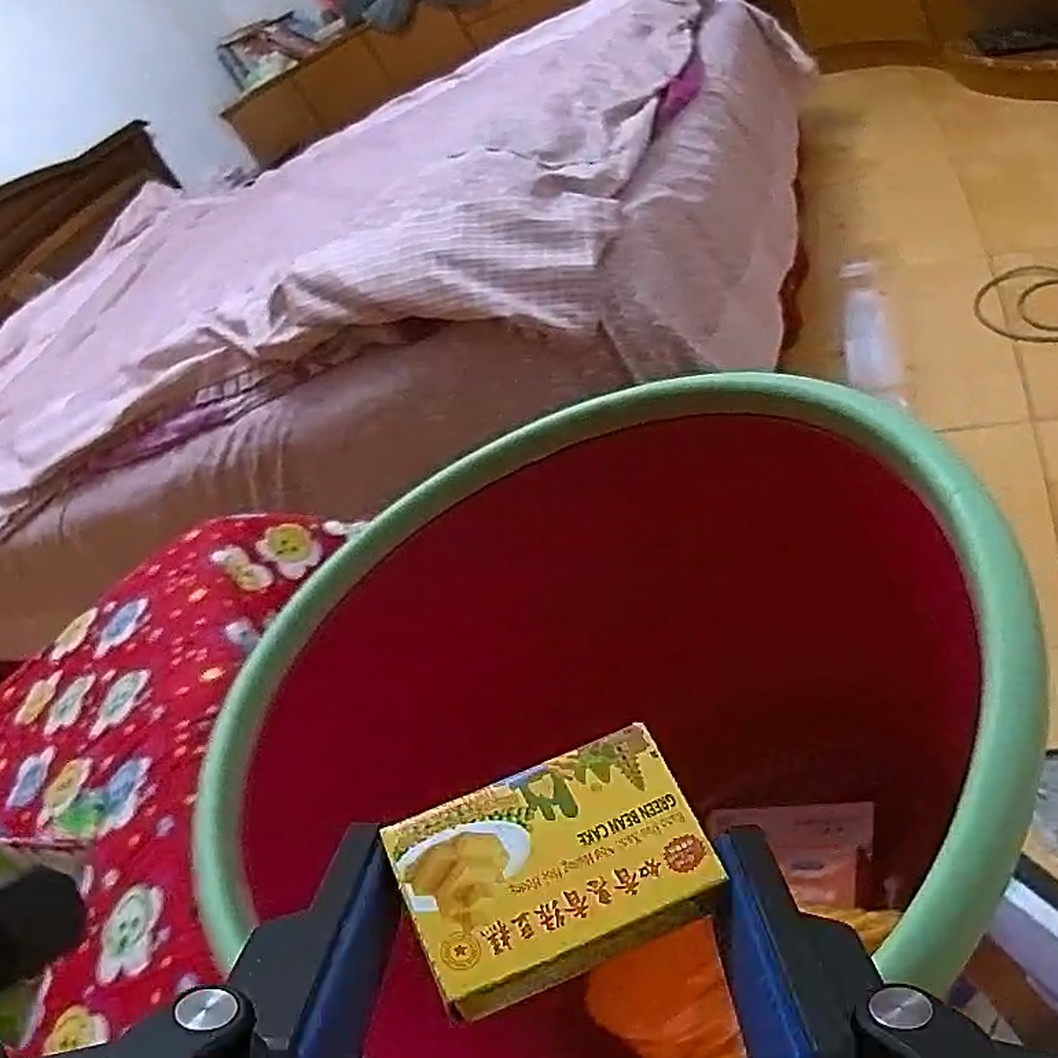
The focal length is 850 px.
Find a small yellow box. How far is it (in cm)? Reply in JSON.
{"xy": [554, 867], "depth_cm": 10.9}
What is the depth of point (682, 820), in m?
0.112
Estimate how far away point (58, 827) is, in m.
0.321
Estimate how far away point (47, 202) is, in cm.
218.6
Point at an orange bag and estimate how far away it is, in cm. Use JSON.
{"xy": [661, 998], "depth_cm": 34.7}
